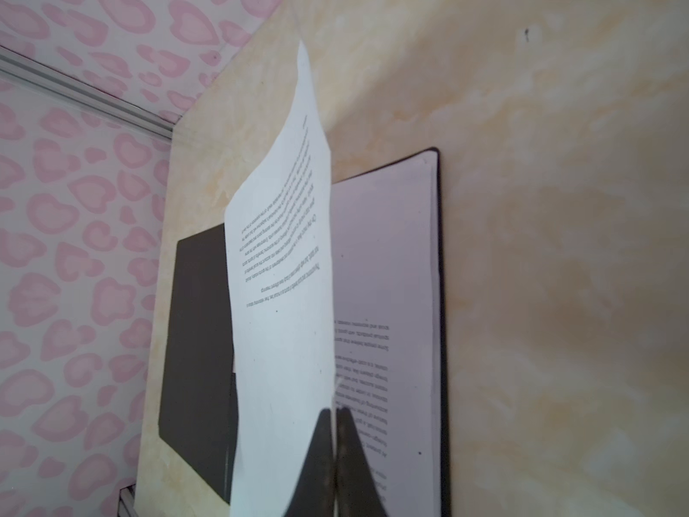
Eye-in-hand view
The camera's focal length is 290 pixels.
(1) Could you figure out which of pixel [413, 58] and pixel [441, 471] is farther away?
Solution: Pixel [413, 58] sits farther back.
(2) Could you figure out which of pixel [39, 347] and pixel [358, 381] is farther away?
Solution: Pixel [39, 347] sits farther back.
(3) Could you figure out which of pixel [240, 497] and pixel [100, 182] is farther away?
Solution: Pixel [100, 182] sits farther back.
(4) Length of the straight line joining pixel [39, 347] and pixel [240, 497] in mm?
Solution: Around 501 mm.
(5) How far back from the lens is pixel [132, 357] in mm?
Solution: 597 mm from the camera.
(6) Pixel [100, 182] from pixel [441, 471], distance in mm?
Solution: It comes to 749 mm.
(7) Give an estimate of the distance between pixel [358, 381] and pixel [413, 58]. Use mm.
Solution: Around 234 mm.
